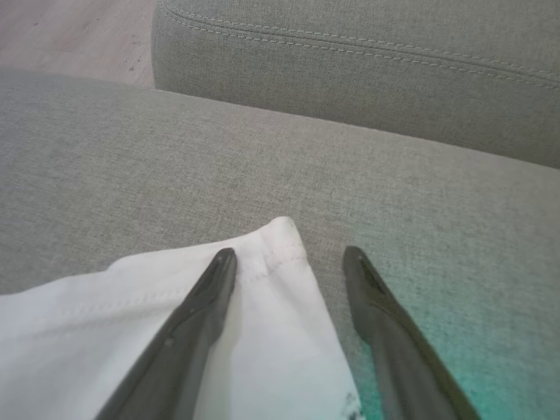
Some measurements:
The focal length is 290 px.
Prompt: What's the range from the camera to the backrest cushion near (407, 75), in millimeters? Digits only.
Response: 216

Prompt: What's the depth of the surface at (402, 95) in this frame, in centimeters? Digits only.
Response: 22.4

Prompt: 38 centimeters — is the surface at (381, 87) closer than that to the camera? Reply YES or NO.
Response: YES

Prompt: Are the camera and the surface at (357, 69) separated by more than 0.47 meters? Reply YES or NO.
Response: NO

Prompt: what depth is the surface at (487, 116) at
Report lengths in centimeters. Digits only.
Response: 21.3

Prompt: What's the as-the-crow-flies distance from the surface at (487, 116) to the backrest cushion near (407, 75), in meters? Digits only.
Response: 0.067

